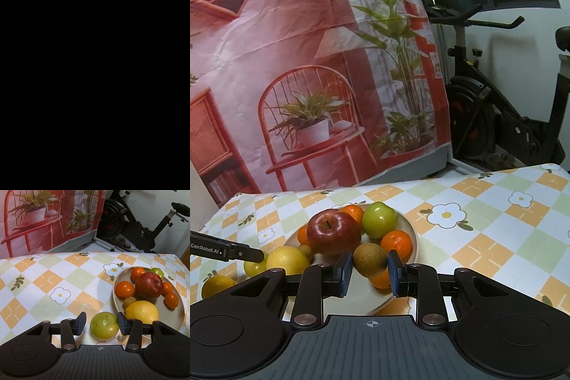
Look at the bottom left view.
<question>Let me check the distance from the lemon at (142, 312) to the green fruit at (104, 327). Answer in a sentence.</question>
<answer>The straight-line distance between the lemon at (142, 312) and the green fruit at (104, 327) is 6.7 cm.</answer>
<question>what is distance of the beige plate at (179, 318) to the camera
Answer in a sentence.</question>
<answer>From the lens, the beige plate at (179, 318) is about 19.7 cm away.</answer>
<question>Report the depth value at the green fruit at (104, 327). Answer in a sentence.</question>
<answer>The camera's distance to the green fruit at (104, 327) comes out to 14.9 cm.</answer>
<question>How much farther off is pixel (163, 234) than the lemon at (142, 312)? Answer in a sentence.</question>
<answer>The extra depth of pixel (163, 234) over the lemon at (142, 312) is 88.7 cm.</answer>
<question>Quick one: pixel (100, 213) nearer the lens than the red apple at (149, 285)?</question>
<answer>no</answer>
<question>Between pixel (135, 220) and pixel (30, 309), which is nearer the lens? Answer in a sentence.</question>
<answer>In the comparison between pixel (30, 309) and pixel (135, 220), the closer to the camera is pixel (30, 309).</answer>
